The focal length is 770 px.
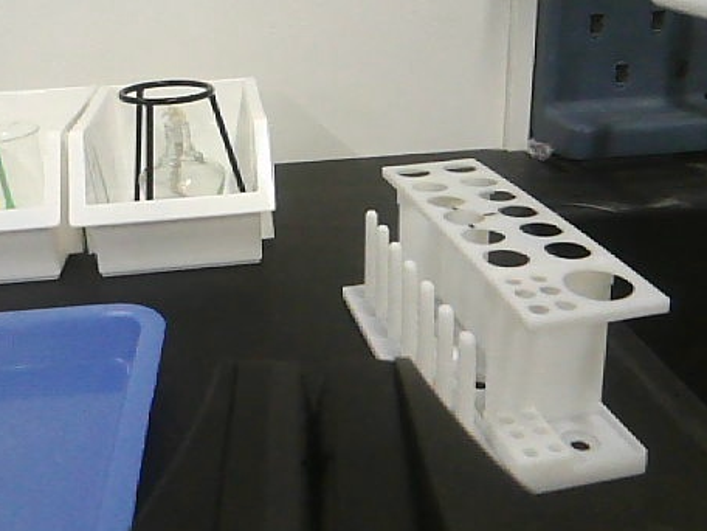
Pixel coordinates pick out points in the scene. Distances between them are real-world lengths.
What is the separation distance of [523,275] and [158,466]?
21.0 centimetres

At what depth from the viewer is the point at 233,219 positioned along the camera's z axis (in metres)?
0.60

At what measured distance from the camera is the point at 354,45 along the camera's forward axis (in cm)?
83.9

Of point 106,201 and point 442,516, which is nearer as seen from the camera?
point 442,516

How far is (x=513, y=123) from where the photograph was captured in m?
0.90

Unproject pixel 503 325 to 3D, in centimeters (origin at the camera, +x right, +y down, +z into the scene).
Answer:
(7.5, 3.0, 39.6)

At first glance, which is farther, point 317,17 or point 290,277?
point 317,17

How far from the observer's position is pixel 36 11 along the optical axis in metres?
0.77

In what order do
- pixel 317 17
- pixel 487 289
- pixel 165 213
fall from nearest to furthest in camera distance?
pixel 487 289 → pixel 165 213 → pixel 317 17

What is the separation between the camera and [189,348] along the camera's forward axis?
0.51 metres

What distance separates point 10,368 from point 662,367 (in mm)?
401

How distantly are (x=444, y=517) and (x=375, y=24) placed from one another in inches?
31.86

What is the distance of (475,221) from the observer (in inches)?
17.98

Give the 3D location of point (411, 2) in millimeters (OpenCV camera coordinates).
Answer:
(64, -287, 830)

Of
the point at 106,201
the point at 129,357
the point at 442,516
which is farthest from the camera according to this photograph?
the point at 106,201

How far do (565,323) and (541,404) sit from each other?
7.7cm

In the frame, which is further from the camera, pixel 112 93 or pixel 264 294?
pixel 112 93

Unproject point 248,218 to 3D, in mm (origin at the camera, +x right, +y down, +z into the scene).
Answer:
(-82, -37, 601)

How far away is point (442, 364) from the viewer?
42.5 cm

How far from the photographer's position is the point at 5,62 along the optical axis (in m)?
0.79

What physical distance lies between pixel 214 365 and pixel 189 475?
0.41 metres

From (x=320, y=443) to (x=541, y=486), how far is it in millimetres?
324

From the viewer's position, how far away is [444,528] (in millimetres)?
76
